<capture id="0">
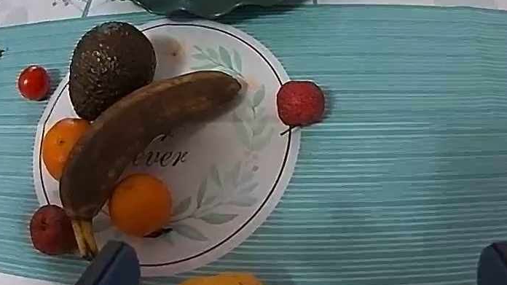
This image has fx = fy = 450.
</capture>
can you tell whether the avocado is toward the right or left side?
left
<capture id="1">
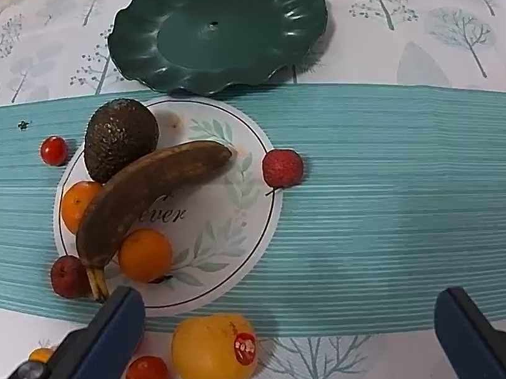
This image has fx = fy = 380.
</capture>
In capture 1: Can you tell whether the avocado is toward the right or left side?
left
